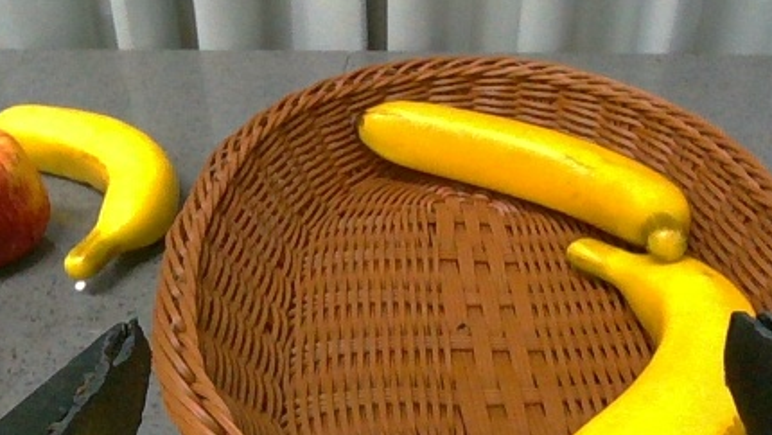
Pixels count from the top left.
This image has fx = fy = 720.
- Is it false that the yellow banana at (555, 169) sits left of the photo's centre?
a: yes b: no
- a
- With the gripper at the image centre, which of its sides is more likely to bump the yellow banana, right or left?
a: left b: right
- b
